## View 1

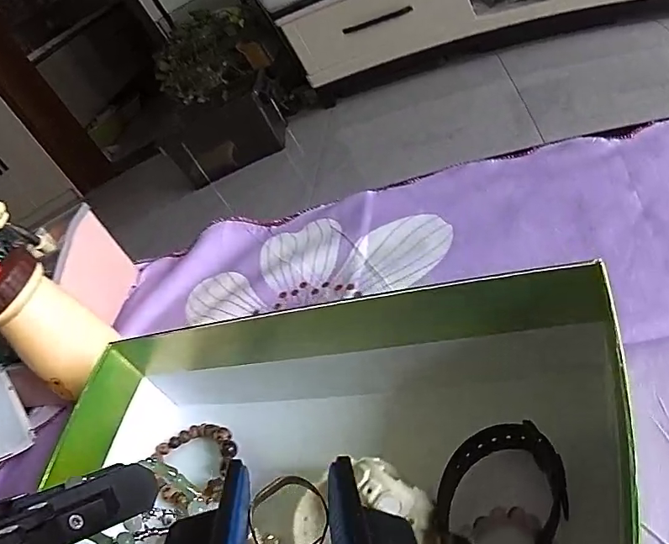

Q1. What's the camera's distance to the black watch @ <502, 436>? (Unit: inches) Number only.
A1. 8.4

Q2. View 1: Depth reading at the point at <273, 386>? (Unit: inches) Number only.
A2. 11.4

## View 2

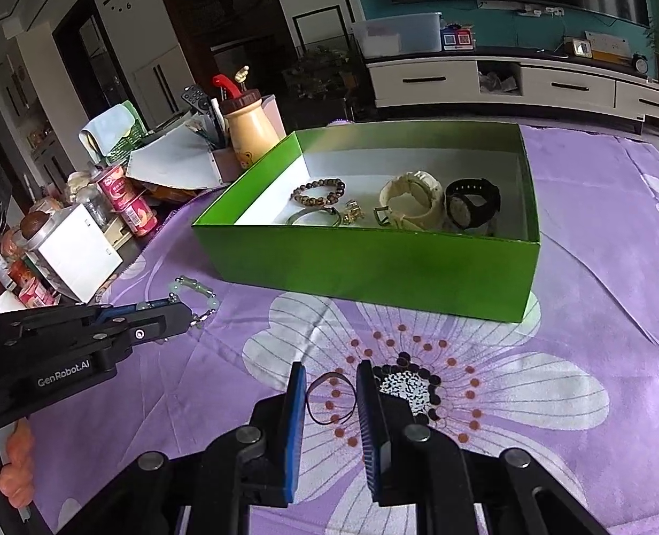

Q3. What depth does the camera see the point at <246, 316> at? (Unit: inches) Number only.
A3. 11.1

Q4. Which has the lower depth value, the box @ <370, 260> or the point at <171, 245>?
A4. box @ <370, 260>

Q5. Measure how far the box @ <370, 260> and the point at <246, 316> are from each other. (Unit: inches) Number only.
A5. 5.0

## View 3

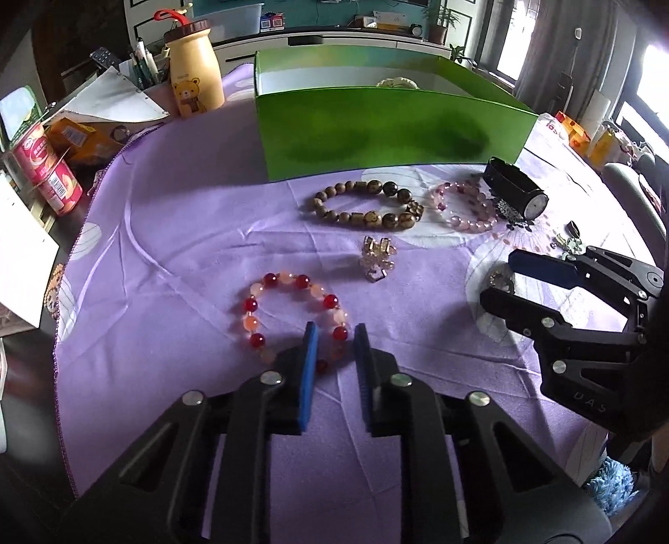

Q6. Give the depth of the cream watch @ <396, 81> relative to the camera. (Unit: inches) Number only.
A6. 9.9

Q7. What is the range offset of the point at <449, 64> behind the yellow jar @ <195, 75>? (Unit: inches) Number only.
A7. 1.6

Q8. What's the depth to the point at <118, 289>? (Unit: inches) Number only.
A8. 5.2

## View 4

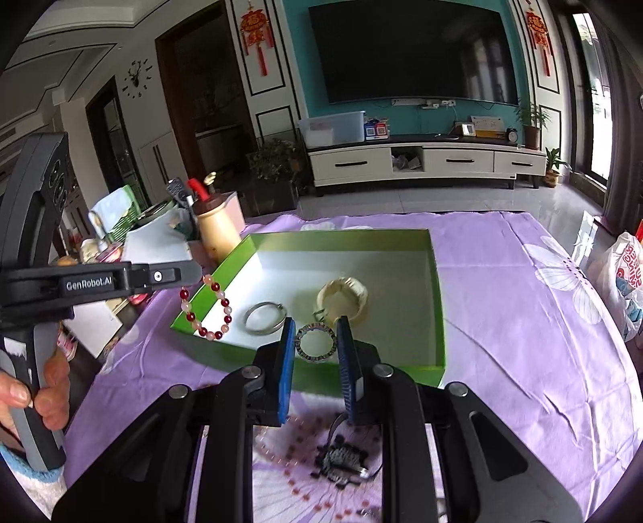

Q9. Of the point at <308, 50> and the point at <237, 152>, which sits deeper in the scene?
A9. point at <237, 152>

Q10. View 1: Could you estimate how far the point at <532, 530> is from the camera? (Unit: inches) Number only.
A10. 7.2

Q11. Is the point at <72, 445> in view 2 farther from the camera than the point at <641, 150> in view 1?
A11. No.

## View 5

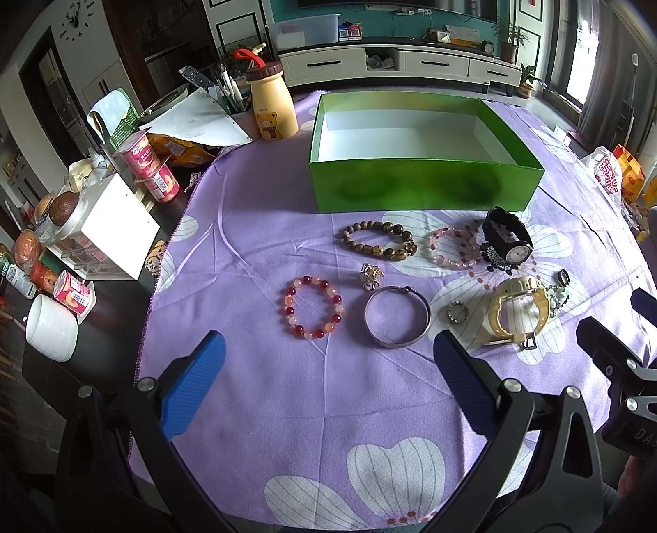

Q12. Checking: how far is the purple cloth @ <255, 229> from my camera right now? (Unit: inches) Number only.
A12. 11.4

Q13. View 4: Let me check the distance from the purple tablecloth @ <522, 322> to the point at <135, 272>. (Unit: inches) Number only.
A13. 15.0

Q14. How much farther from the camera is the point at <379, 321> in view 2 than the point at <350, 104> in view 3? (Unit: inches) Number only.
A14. 3.7

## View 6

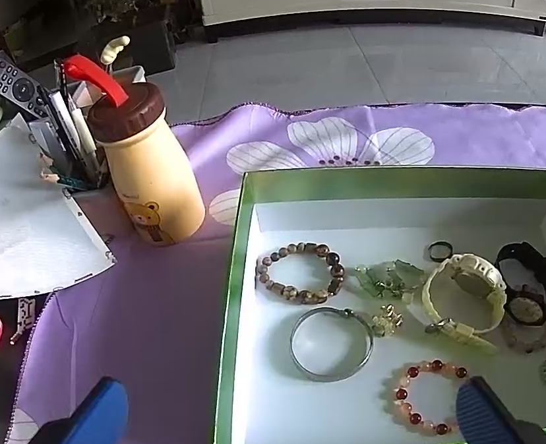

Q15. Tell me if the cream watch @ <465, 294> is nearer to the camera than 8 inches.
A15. No.

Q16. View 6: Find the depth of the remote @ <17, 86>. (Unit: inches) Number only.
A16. 14.9

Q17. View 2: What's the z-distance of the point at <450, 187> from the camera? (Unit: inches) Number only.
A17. 12.2

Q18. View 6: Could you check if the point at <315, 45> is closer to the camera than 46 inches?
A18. No.

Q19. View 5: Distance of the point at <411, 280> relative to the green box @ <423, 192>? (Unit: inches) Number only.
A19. 3.9

